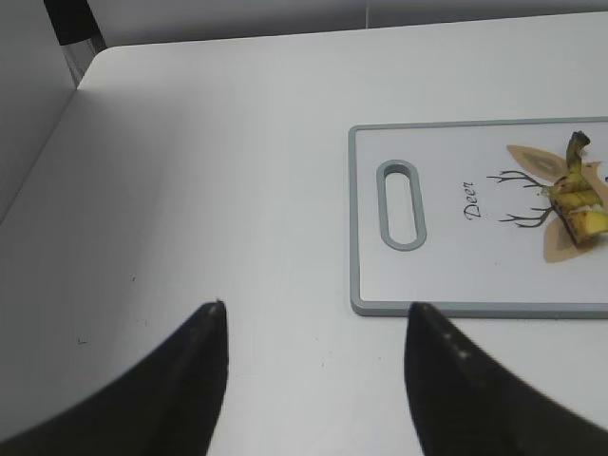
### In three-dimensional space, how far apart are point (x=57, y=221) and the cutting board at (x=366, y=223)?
About 30 centimeters.

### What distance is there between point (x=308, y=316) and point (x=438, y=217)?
I get 15 centimeters.

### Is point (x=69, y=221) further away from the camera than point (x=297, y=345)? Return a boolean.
true

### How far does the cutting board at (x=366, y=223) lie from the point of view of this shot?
Approximately 43 centimeters.

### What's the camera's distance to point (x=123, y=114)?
57 centimeters.

